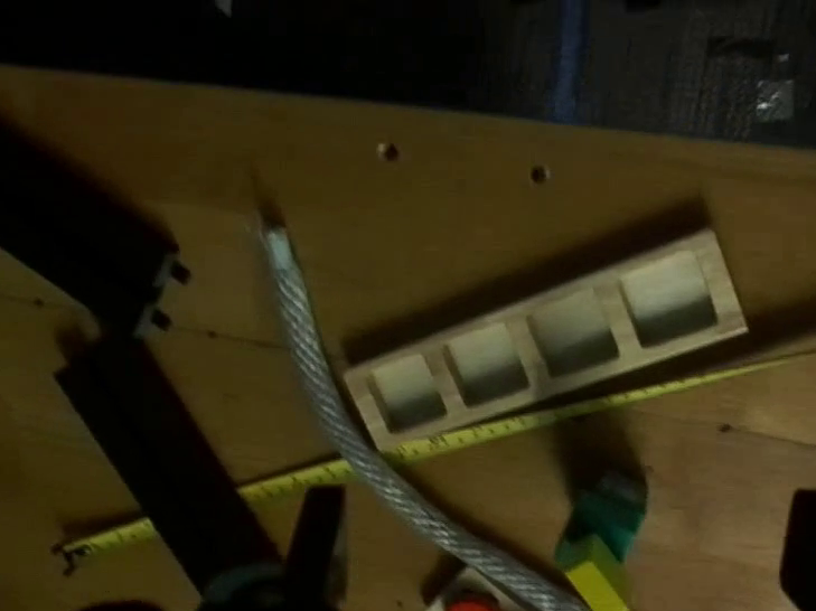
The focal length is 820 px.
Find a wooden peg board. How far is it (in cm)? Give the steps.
Location: (648, 309)
Opposite edges: (360, 413), (730, 279)
Size in pixels = √((730 - 360)² + (413 - 279)²) = 394 px
Actual size ≈ 21.0 cm
Distance from the camera = focal length · actual size / size in pixels = 820 · 21.0 / 394 = 43.7 cm
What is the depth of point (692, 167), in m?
0.392
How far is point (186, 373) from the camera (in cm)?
51.6
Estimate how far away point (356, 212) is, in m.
0.448
